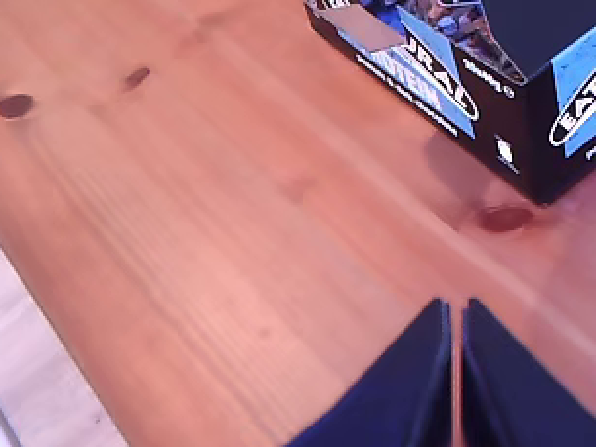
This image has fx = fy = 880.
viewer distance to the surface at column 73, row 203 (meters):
0.549
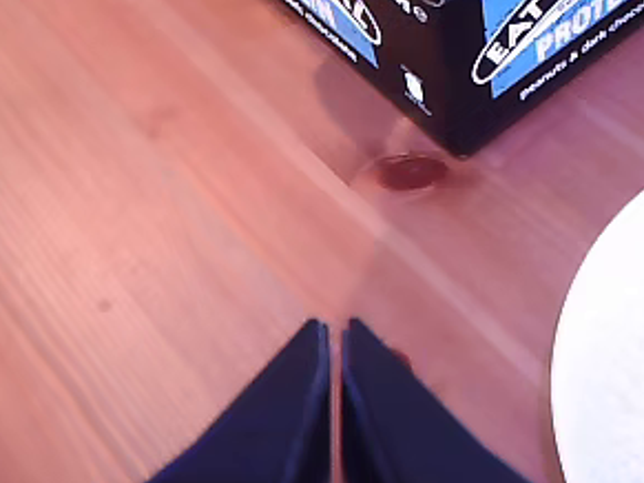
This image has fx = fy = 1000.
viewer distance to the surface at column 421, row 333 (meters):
0.358
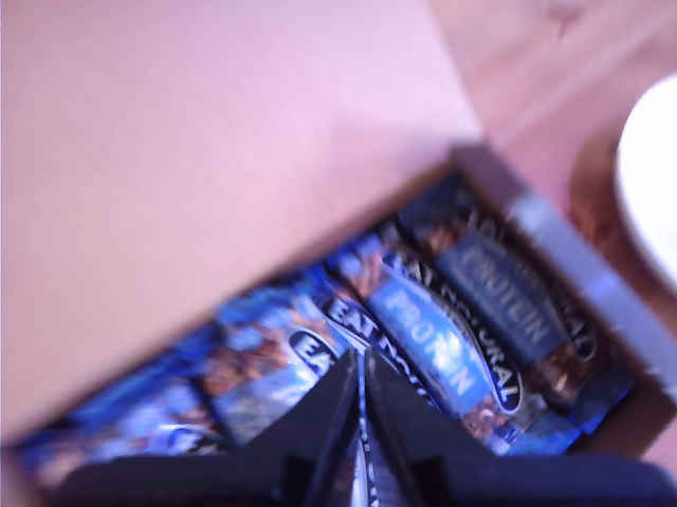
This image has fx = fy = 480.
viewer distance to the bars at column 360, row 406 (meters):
0.117
